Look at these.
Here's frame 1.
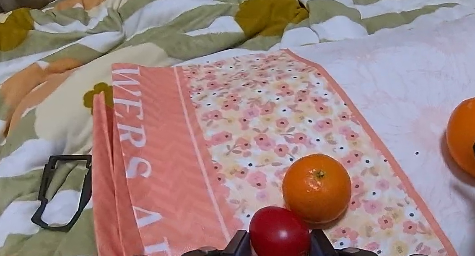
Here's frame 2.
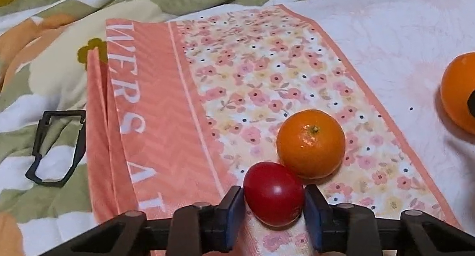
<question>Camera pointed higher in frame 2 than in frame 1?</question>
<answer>no</answer>
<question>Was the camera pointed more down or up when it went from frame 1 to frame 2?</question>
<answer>down</answer>
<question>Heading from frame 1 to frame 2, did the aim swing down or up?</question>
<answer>down</answer>
